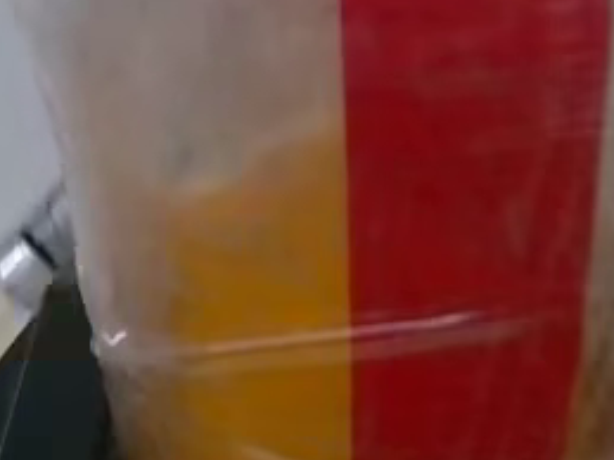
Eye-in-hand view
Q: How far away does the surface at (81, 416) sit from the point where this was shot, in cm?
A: 6.4
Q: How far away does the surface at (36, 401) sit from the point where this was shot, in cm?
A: 6.5
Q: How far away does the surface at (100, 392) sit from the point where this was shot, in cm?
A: 6.5
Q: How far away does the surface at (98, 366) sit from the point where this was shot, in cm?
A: 6.7
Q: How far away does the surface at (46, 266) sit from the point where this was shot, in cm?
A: 45.8
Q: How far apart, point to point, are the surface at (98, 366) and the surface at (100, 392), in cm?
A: 0.2
